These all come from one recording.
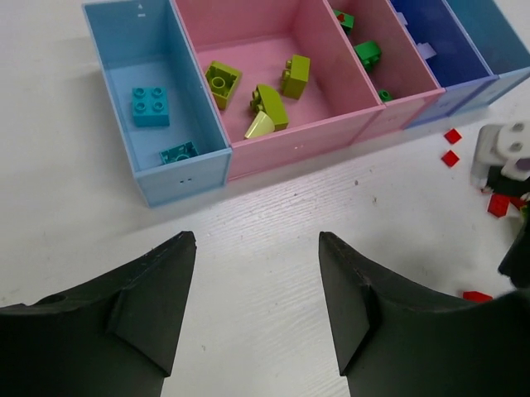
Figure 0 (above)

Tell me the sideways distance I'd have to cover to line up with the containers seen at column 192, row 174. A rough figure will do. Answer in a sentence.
It comes to 0.05 metres left.

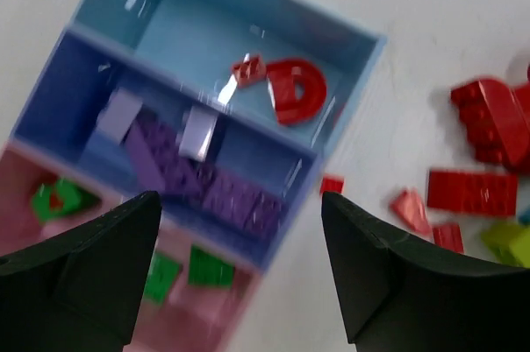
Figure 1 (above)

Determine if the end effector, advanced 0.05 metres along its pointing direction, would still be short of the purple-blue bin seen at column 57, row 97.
Yes.

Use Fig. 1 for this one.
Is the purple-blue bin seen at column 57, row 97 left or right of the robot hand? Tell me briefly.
Left, I think.

